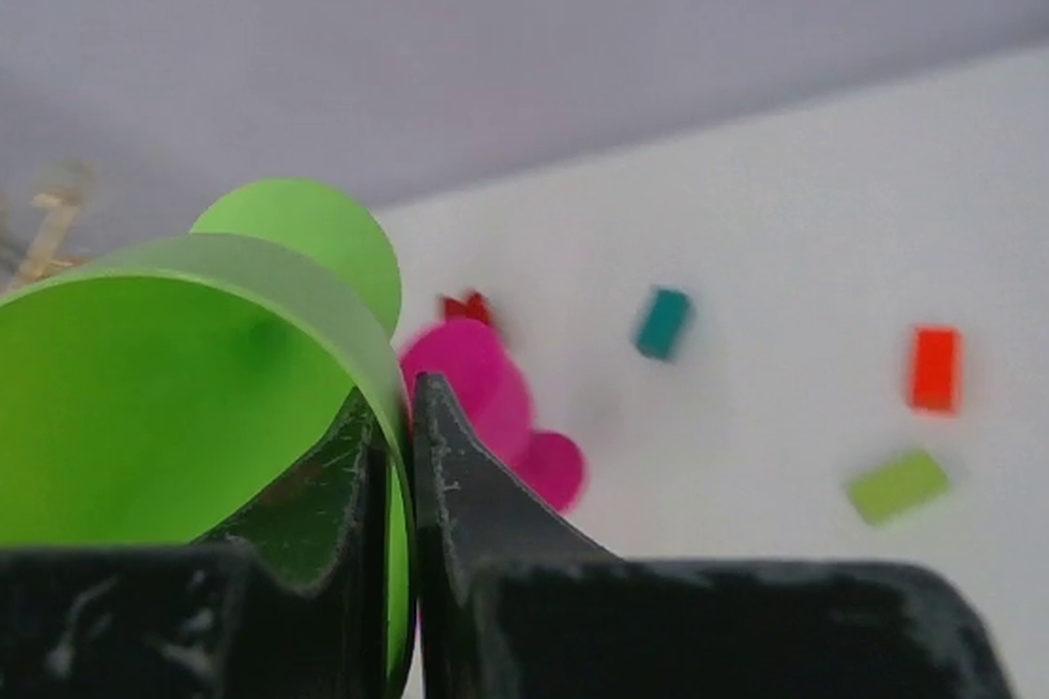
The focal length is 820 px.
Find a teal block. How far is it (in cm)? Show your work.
Location: (671, 309)
Edges: (650, 356), (678, 290)
Apparent span = sqrt((678 - 650)^2 + (356 - 290)^2) = 72 px
Real span ≈ 5.6 cm
Depth = focal length * real span / apparent span = 820 * 5.6 / 72 = 63.8 cm
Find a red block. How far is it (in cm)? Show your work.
Location: (938, 341)
Edges: (933, 409), (938, 326)
Apparent span = sqrt((938 - 933)^2 + (409 - 326)^2) = 83 px
Real span ≈ 5.3 cm
Depth = focal length * real span / apparent span = 820 * 5.3 / 83 = 52.4 cm
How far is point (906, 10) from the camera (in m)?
0.64
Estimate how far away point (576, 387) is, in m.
0.65
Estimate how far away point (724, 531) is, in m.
0.54
